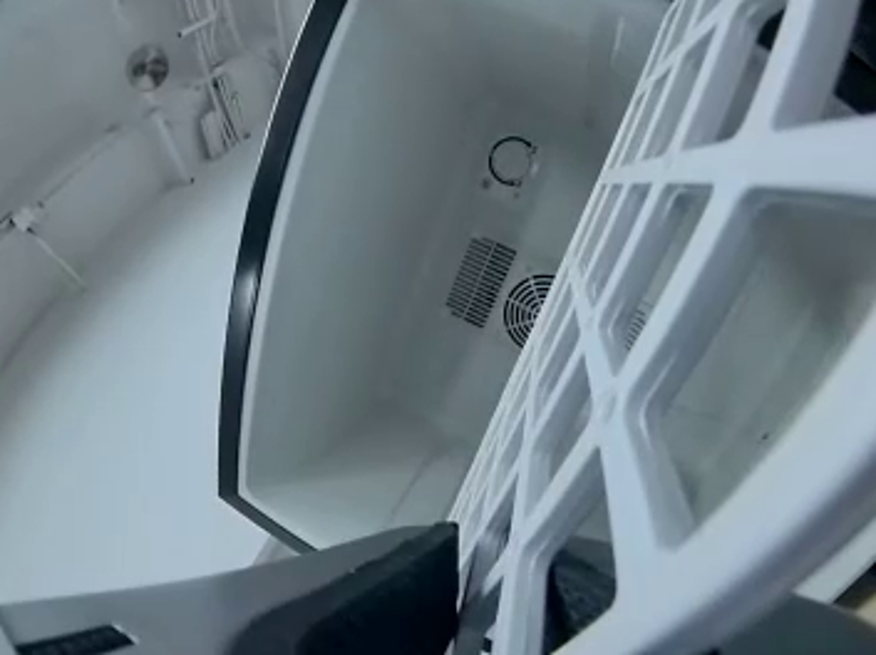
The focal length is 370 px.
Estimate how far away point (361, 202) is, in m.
0.230
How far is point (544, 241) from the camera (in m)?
0.350
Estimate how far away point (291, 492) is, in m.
0.274
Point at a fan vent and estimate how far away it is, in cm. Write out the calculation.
Pixel: (524, 298)
Edge pixels: (510, 335), (536, 273)
Apparent size = √((536 - 510)² + (335 - 273)²) = 67 px
Real size ≈ 6.6 cm
Depth = focal length × real size / apparent size = 370 × 6.6 / 67 = 36.4 cm
